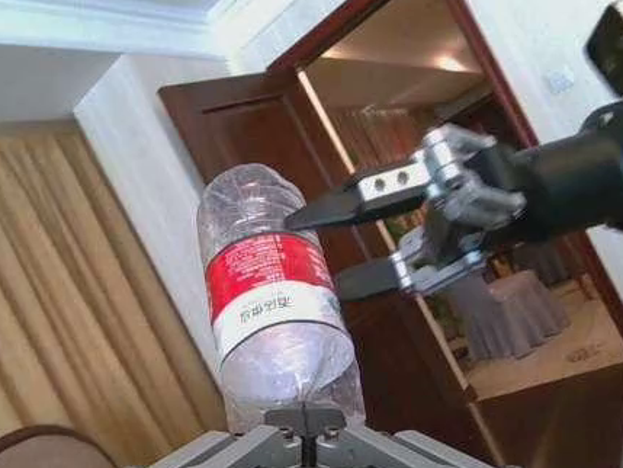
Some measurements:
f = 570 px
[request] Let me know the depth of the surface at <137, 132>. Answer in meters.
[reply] 2.444
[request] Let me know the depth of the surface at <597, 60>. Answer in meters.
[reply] 0.348
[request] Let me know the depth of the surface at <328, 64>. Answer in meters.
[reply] 3.027
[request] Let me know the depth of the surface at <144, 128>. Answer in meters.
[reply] 2.420
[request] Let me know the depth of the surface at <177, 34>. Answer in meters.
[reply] 2.748
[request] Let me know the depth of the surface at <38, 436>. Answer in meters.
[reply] 1.688
